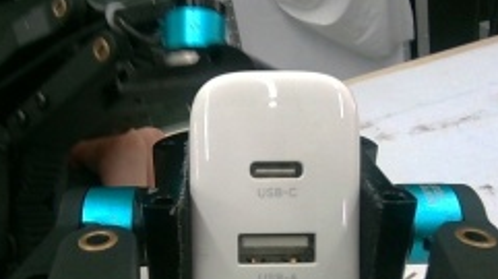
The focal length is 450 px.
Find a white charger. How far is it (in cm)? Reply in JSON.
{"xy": [271, 122], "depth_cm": 9.2}
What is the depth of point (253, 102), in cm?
9.1
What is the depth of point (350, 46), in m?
1.697
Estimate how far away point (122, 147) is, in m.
0.160
